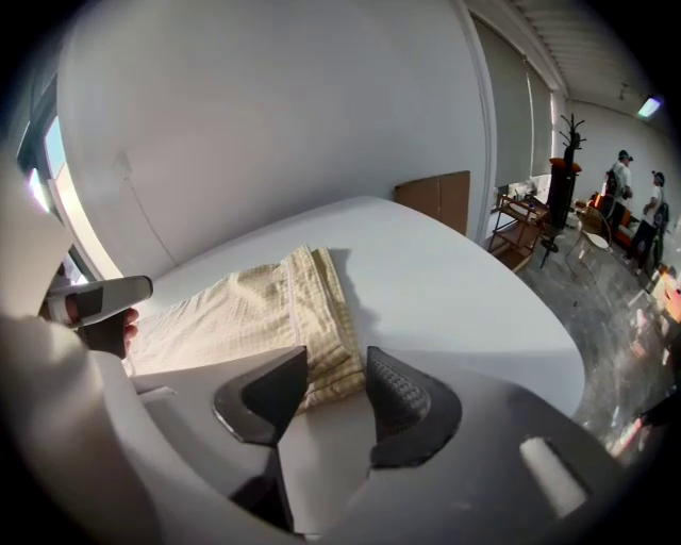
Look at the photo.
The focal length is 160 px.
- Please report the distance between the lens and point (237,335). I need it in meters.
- Point (237,335) sits about 0.155 meters away.
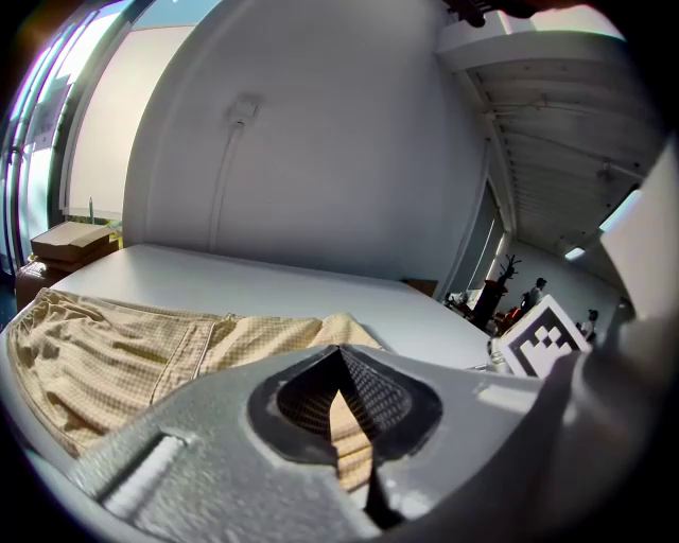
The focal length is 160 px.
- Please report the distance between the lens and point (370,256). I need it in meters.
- Point (370,256) sits about 0.837 meters away.
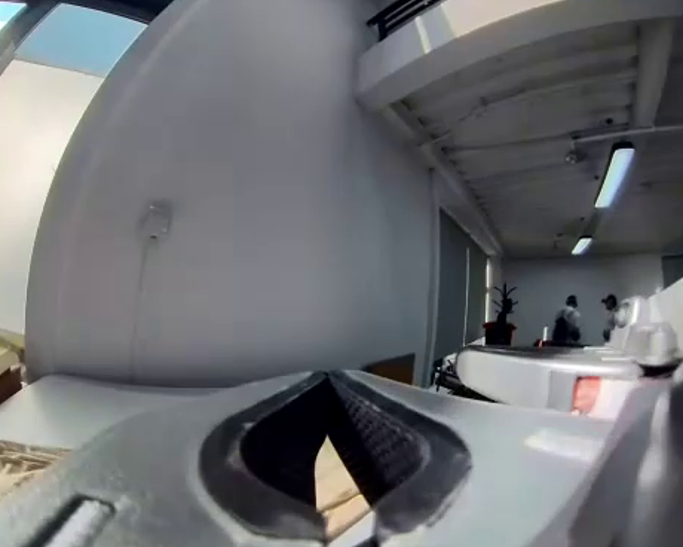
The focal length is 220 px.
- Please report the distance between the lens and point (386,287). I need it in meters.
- Point (386,287) sits about 1.398 meters away.
